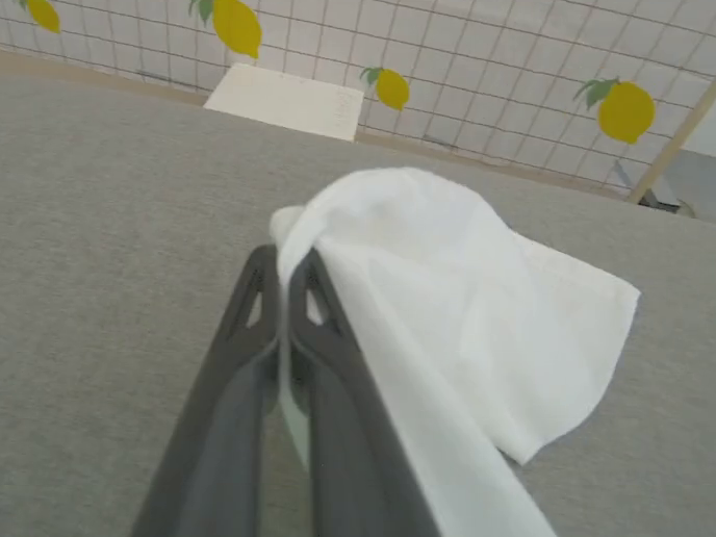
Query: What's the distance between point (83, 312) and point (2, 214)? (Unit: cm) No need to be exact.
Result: 8 cm
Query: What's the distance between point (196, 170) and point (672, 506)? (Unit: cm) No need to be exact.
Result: 26 cm
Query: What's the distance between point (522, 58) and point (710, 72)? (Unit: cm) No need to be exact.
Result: 24 cm
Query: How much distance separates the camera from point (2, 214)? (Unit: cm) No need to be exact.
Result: 23 cm
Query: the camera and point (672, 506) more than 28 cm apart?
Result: no
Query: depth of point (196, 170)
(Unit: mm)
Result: 281 mm
